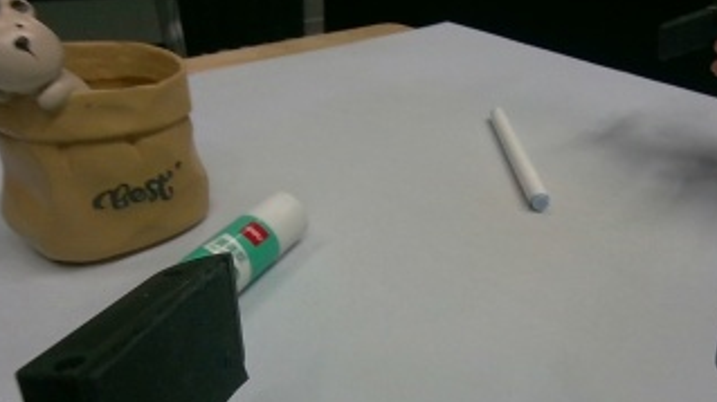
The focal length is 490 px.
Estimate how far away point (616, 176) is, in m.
0.356
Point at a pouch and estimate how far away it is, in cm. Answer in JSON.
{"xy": [97, 153], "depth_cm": 19.5}
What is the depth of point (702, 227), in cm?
31.1
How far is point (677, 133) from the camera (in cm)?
44.4
